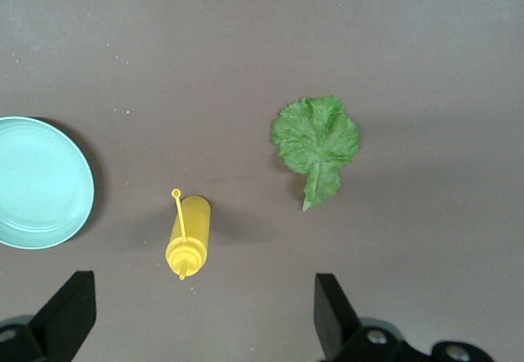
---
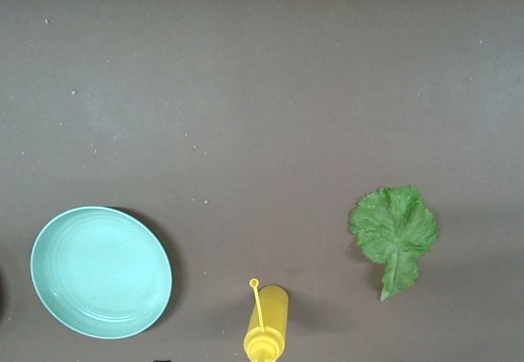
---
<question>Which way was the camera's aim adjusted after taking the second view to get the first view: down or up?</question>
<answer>down</answer>
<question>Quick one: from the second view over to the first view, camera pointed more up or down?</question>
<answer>down</answer>
